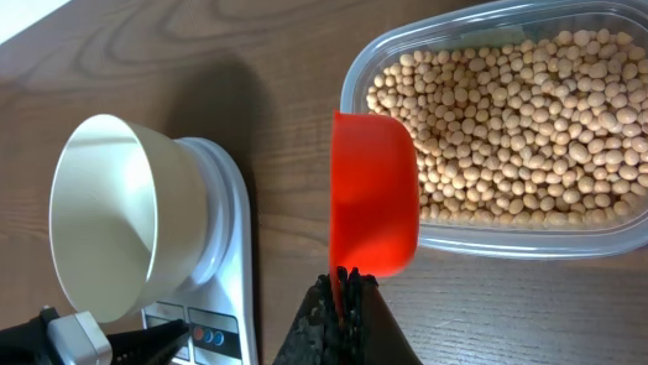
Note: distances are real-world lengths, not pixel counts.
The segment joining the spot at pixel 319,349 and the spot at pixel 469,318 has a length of 22.4 centimeters.
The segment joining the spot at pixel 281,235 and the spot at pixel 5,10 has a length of 60.5 centimeters.
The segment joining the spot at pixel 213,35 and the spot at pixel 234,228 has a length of 20.0 centimeters.
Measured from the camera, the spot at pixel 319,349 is 6.9 centimeters away.
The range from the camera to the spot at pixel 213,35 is 40.5 centimeters.
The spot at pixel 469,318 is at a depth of 26.2 centimeters.
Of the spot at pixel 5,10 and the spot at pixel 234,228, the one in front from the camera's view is the spot at pixel 234,228.
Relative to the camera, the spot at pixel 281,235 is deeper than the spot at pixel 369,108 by 11.5 centimeters.
